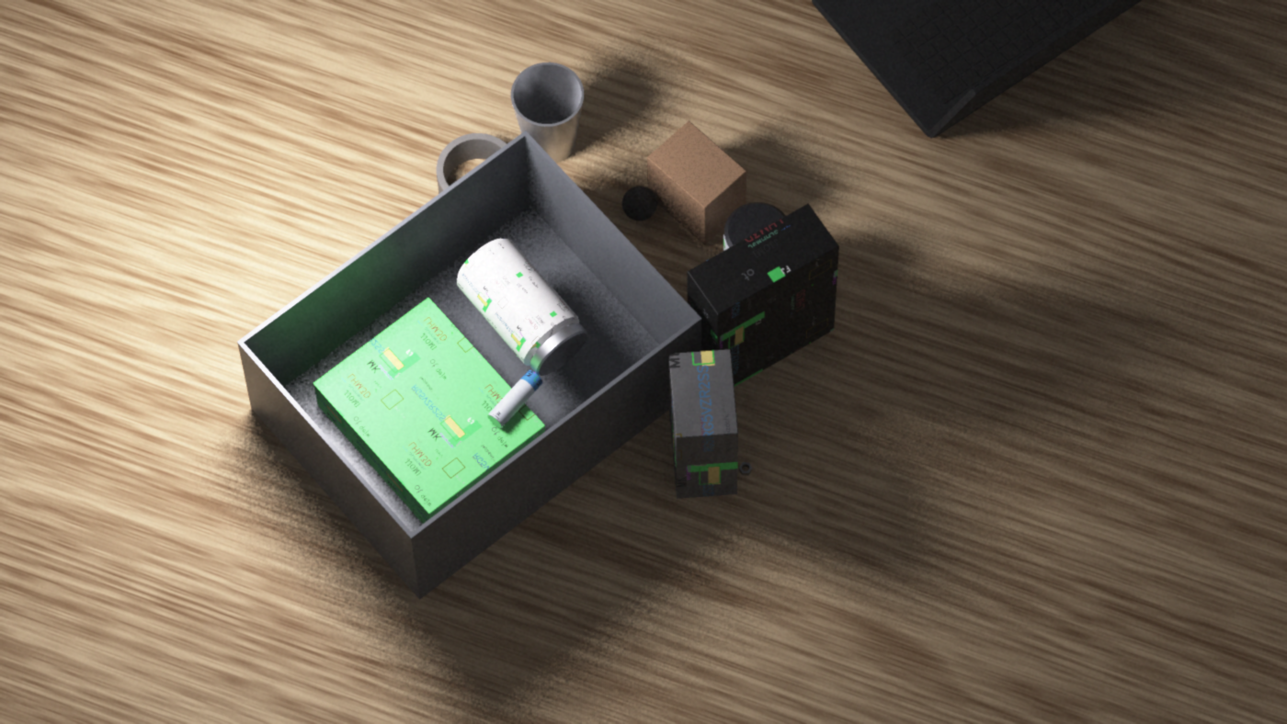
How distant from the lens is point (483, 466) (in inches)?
196.39

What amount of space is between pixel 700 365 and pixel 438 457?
1.013 feet

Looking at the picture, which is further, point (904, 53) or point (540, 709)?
point (904, 53)

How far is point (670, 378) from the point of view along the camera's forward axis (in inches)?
194.07

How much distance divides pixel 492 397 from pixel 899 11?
0.689 m

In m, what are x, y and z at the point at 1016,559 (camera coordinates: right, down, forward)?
(0.406, 0.216, 5.001)

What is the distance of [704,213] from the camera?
5098 millimetres

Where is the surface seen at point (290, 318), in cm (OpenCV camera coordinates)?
(-38.2, -4.7, 497.3)

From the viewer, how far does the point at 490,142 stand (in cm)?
517.8

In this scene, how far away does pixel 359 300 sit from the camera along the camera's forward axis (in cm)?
506.4

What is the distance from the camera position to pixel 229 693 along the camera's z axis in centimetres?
494.4

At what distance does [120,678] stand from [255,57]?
2.540ft

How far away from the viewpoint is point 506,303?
16.381 feet

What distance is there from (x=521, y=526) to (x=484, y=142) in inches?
18.03

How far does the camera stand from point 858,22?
5.277 meters

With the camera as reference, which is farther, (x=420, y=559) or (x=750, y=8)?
(x=750, y=8)

